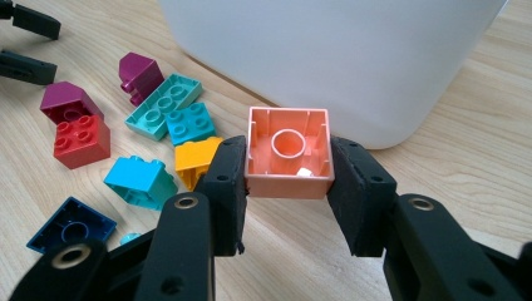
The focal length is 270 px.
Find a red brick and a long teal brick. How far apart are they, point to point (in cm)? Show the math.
Red brick: at (80, 139), depth ≈ 19.6 cm
Long teal brick: at (163, 103), depth ≈ 23.2 cm
Offset in the image plane ≈ 5.7 cm
Depth offset = 23.2 − 19.6 = 3.6 cm
Total distance = √(offset in the image plane² + depth offset²) = √(5.7² + 3.6²) = 6.7 cm
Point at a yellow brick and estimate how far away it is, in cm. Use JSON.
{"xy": [195, 158], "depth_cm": 16.7}
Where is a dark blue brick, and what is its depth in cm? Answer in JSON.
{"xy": [70, 225], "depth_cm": 15.8}
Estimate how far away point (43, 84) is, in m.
0.271
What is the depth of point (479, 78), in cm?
23.2
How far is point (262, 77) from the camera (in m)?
0.201
